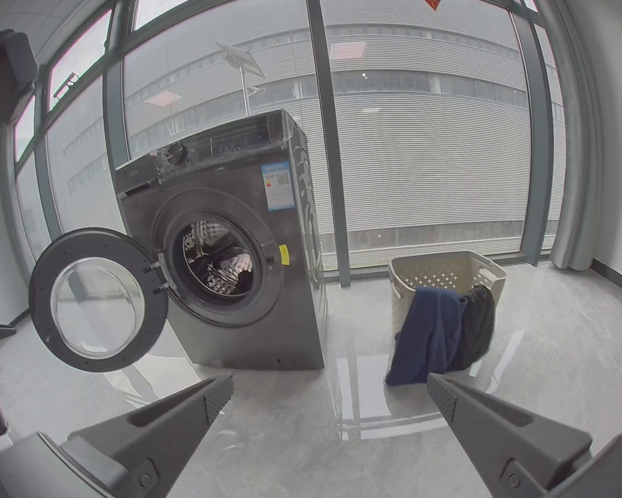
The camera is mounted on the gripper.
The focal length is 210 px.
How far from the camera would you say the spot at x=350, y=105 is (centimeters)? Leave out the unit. 108.7
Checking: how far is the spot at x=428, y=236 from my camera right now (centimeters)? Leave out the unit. 131.8
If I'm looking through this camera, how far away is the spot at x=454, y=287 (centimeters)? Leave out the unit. 76.8
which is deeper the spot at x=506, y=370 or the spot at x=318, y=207 spot at x=318, y=207
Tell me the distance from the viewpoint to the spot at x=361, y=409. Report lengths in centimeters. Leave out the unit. 54.4
